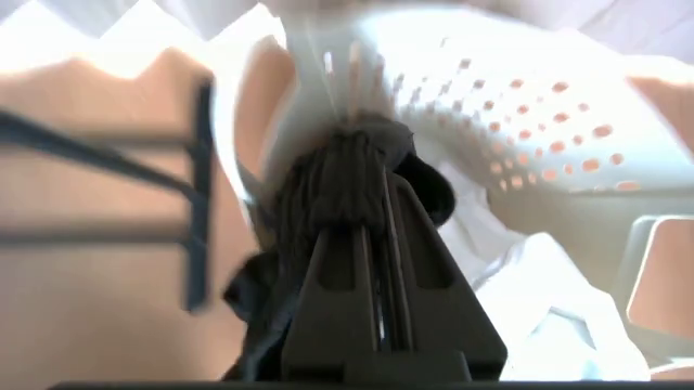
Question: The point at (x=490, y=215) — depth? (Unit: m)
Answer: About 0.567 m.

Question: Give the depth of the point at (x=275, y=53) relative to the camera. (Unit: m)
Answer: Close to 0.684 m.

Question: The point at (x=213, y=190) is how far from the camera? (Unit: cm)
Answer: Around 63.1 cm.

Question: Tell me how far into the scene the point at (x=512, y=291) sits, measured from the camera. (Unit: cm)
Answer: It's roughly 31.0 cm from the lens.

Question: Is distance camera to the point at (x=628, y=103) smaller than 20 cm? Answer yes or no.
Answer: No

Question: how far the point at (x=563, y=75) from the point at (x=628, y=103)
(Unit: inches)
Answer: Somewhere around 2.7 in.

